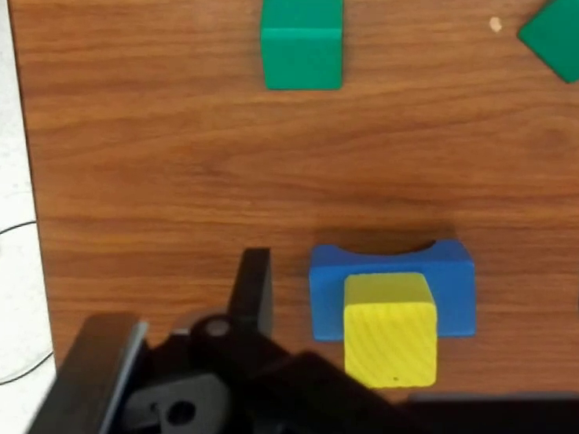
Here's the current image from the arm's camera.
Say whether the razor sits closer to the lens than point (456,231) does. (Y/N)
I can't find the razor in this picture.
Estimate the real-world distance between the yellow block located at (390,344) and point (337,400). Tell me briefly.
Close to 9.5cm.
camera to point (159,410) distance pls
Tell me briefly.
Around 11.4cm.
